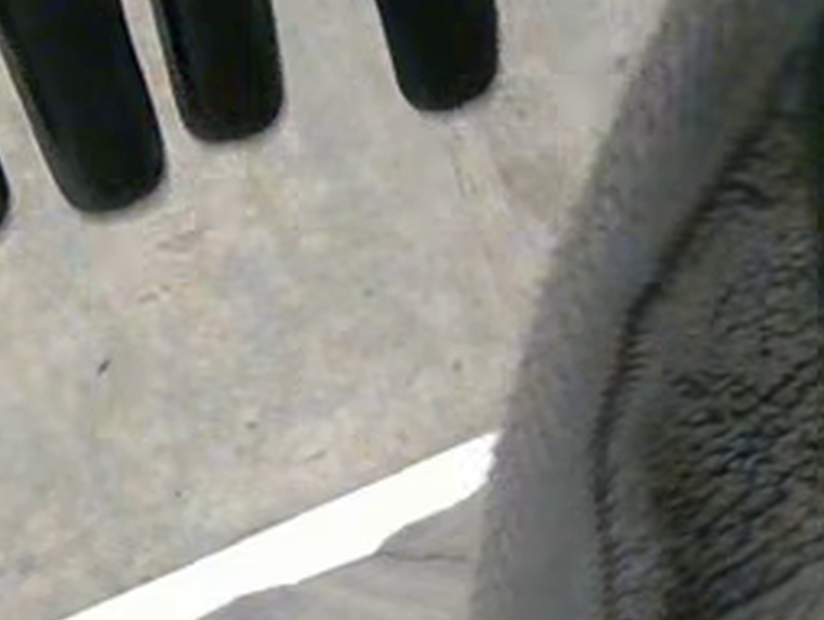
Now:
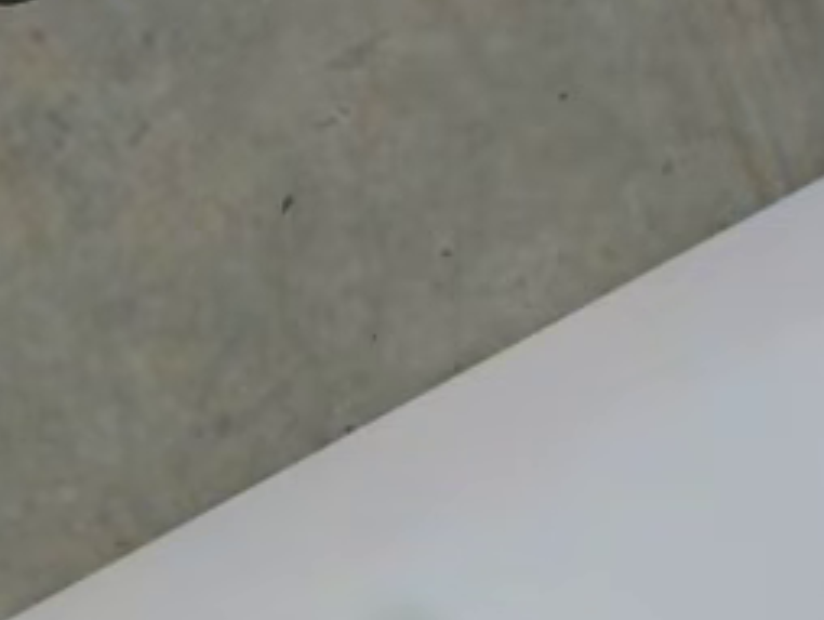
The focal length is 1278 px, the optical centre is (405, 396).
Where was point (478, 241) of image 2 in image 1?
[281, 415]
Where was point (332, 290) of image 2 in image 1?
[142, 448]
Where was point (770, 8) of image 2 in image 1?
[553, 236]
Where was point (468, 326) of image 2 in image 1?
[267, 491]
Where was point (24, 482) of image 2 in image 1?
out of view
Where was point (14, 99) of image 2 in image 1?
out of view
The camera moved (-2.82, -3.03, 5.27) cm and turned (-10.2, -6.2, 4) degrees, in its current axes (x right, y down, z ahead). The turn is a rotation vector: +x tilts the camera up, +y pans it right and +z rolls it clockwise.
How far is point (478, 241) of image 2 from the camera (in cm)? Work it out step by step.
Match in image 1: (281, 415)
Lens distortion: small
Corrected for the turn = (281, 415) rotated by (10.2, 6.2, -4) degrees = (413, 190)
Shift in x = 413 − 478 = -65 px
Pixels from centre = 413 − 405 = 8 px
Depth = (focal length × move right − pixels from centre × move ahead) / shift = (1278 × (-2.82) − 8 × 5.27) / (-65) = (-3603.96 − 42.16) / (-65) = -3646.12 / (-65) = 56.1 cm
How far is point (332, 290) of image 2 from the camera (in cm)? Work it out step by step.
Match in image 1: (142, 448)
Lens distortion: small
Corrected for the turn = (142, 448) rotated by (10.2, 6.2, -4) degrees = (279, 234)
Shift in y = 234 − 290 = -56 px
Pixels from centre = 234 − 396 = -162 px
Depth = (focal length × move down − pixels from centre × move ahead) / shift = (1278 × (-3.03) − (-162) × 5.27) / (-56) = (-3872.34 − (-853.74)) / (-56) = -3018.6 / (-56) = 53.9 cm
